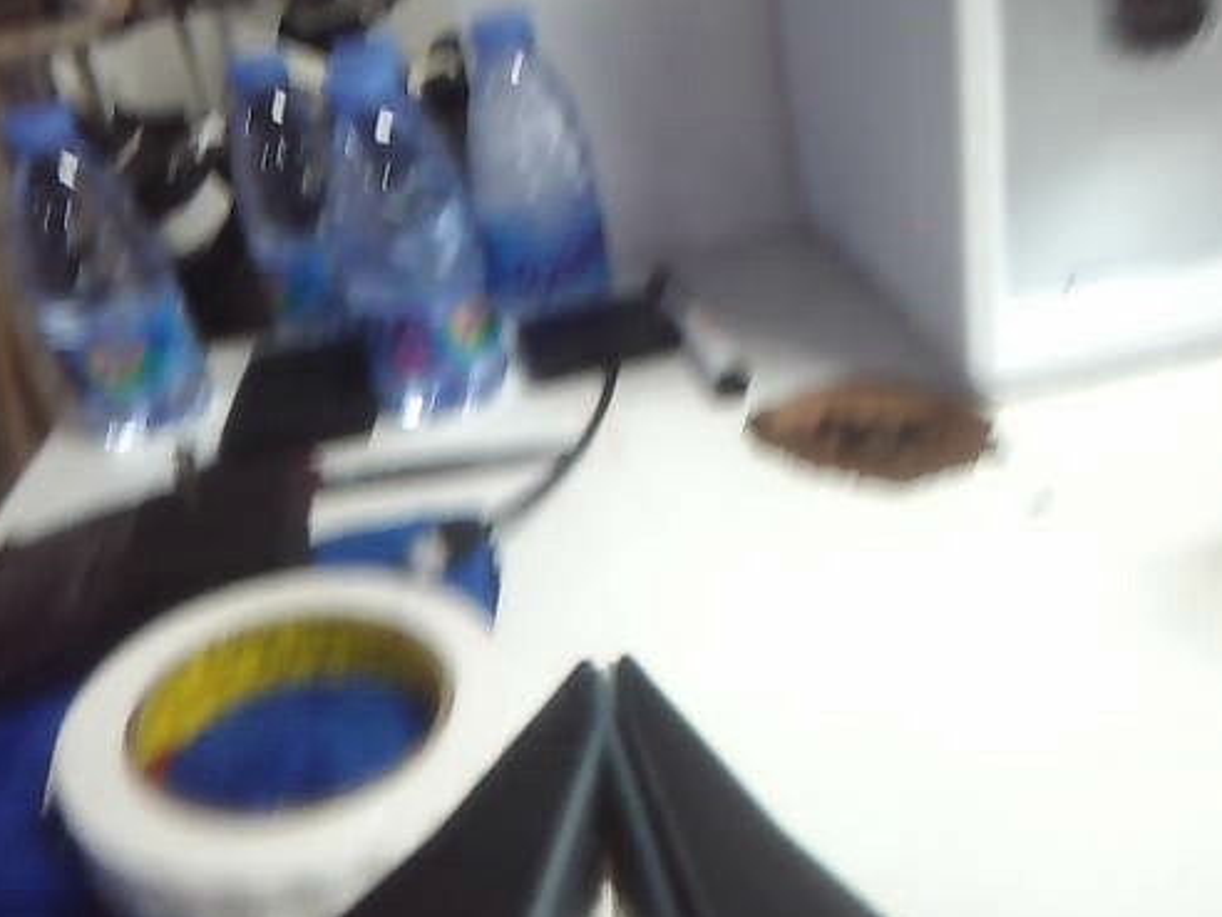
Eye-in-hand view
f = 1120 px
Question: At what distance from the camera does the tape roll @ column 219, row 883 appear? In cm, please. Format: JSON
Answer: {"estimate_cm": 26.4}

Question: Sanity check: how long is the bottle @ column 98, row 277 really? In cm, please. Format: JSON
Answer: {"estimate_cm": 16.4}

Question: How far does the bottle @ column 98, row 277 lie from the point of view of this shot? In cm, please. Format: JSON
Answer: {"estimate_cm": 55.3}

